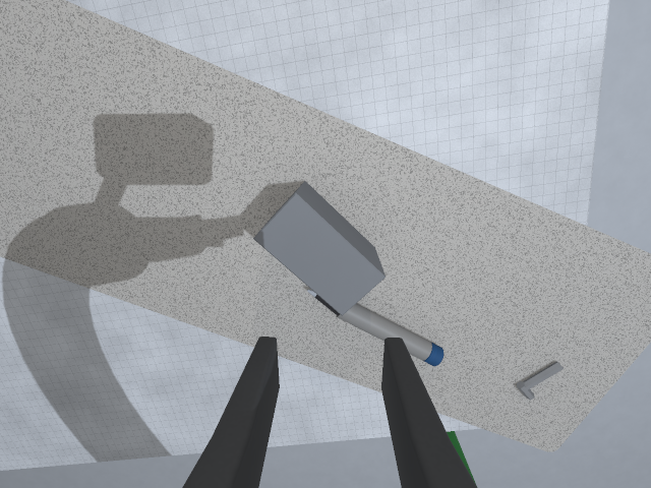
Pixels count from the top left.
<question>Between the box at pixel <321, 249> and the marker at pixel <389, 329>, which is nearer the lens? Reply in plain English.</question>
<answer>In the comparison between the marker at pixel <389, 329> and the box at pixel <321, 249>, the closer to the camera is the box.</answer>
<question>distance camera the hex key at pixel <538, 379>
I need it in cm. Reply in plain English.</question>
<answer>The distance from the camera to the hex key at pixel <538, 379> is 28.3 cm.</answer>
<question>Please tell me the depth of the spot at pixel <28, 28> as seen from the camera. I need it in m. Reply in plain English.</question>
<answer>Looking through the camera, the spot at pixel <28, 28> is about 0.217 m away.</answer>
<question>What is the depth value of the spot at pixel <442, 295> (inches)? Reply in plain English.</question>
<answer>The spot at pixel <442, 295> has a depth from the camera of 10.6 in.</answer>
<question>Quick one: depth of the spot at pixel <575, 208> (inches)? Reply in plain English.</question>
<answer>The distance between the lens and the spot at pixel <575, 208> is 9.5 in.</answer>
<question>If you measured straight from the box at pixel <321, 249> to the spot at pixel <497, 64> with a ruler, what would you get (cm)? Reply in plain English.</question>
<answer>The real-world distance between the box at pixel <321, 249> and the spot at pixel <497, 64> is approximately 17.3 cm.</answer>
